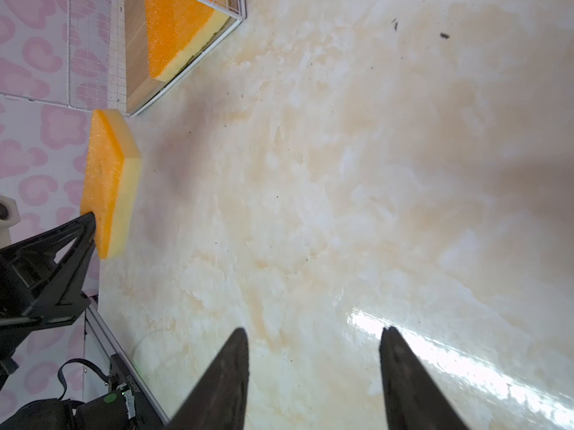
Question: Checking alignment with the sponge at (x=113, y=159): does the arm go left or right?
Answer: Left, no doubt.

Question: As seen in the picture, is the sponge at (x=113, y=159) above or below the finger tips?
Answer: In the picture, the sponge at (x=113, y=159) is above the finger tips.

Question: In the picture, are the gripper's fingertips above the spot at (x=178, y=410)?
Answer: Yes.

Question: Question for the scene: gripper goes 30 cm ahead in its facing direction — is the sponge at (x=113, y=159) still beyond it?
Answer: no

